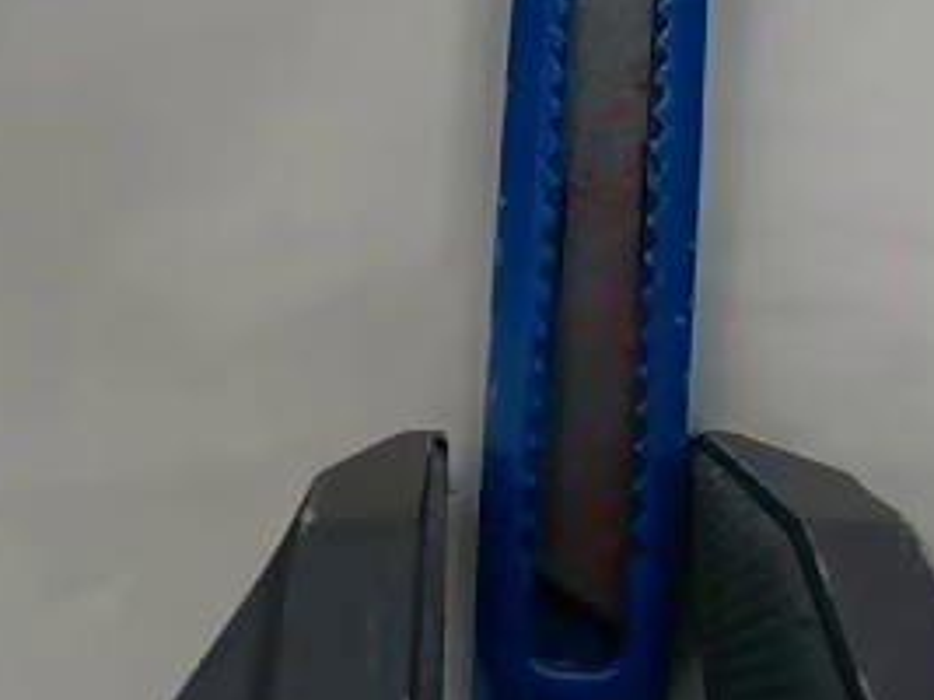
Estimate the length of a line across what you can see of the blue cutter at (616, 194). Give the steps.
Physical size ≈ 1.4 cm
Endpoints: (503, 188), (699, 199)
Size in the image = √((699 - 503)² + (199 - 188)²) = 196 px
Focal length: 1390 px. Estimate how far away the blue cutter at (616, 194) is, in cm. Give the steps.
Depth = focal length × physical size / size in the image = 1390 × 1.4 / 196 = 9.9 cm
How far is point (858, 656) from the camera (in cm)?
6.9
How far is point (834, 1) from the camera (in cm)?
10.3
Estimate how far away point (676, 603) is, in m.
0.097
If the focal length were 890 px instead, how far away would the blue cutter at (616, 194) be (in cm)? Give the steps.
Depth = focal length × physical size / size in the image = 890 × 1.4 / 196 = 6.4 cm
